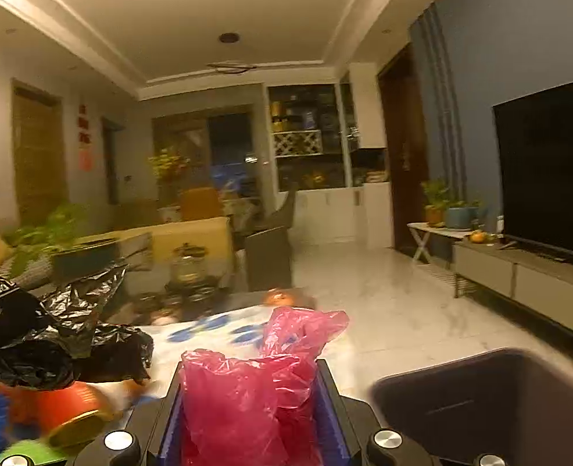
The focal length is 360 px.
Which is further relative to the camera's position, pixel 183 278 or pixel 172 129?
pixel 172 129

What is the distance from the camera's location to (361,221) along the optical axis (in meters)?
4.687

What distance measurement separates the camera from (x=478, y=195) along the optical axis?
8.034ft

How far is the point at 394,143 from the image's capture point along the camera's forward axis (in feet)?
13.750

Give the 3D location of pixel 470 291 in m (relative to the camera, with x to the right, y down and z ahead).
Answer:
(1.322, 0.367, 2.314)

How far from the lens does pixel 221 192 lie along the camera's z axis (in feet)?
11.825

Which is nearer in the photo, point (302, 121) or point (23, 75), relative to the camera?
point (23, 75)

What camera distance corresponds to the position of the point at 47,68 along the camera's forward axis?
2.798 metres

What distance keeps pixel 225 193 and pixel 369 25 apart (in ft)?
7.580

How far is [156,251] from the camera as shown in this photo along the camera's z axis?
219.2cm

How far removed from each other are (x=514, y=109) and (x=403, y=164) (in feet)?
7.681

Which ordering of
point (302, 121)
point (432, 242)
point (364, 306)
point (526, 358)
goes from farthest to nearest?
point (302, 121), point (432, 242), point (364, 306), point (526, 358)

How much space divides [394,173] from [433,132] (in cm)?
124.7

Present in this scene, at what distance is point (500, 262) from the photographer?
166.5cm

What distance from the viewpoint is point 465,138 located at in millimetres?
2526

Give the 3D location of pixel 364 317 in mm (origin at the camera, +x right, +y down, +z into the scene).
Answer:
(476, 498, 2090)

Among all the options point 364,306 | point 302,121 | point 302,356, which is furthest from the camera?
point 302,121

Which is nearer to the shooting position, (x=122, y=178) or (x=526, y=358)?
(x=526, y=358)

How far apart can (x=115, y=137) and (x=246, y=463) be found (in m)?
5.552

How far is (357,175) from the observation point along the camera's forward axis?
480.0cm

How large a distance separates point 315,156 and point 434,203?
8.282 ft

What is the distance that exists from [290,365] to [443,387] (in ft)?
1.070

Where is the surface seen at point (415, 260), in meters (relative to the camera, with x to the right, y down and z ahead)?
(1.217, 0.233, 3.249)
